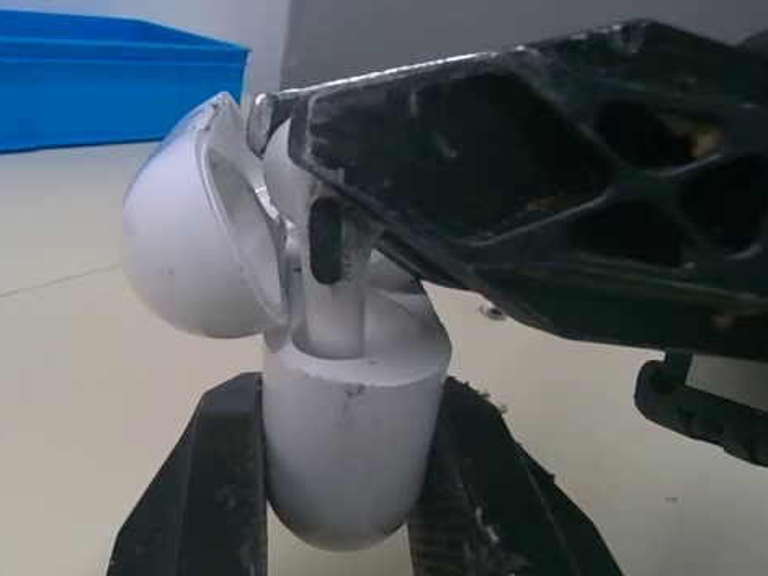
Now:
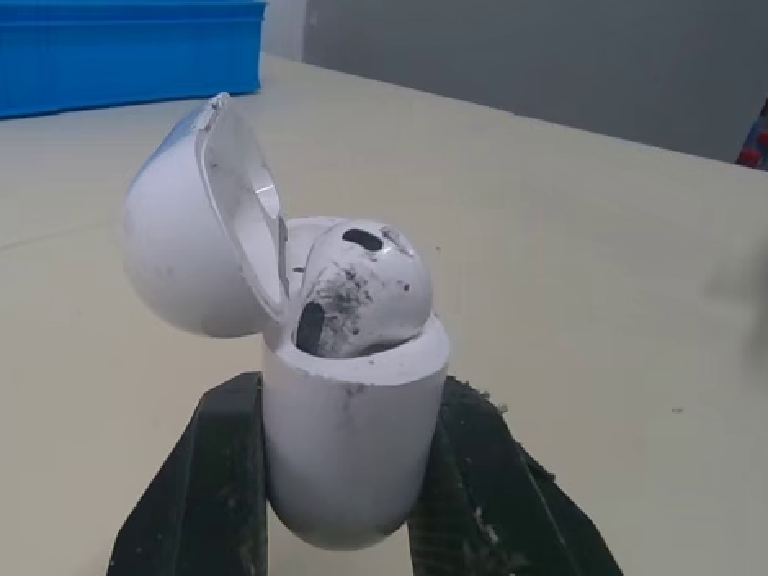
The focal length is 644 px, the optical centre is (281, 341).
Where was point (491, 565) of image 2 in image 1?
on the gripper
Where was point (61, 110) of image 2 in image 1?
[38, 147]
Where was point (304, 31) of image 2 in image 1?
[282, 75]
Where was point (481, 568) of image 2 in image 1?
on the gripper
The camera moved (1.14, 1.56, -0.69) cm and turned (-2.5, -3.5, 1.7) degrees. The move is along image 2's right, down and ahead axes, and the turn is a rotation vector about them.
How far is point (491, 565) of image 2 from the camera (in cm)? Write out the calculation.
Match in image 1: it moves with the camera, so can't triangulate
Estimated depth ≈ 5.9 cm
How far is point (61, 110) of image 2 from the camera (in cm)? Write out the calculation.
Match in image 1: (38, 147)
Lens distortion: small
Corrected for the turn = (38, 147) rotated by (2.5, 3.5, -1.7) degrees = (73, 127)
Disparity in y = 127 - 110 = 17 px
Pixels from centre = 127 - 341 = -214 px
Depth = (focal length × move down - pixels from centre × move ahead) / disparity = (644 × 1.56 - (-214) × (-0.69)) / 17 = (1004.64 - 147.66) / 17 = 856.98 / 17 = 50.4 cm
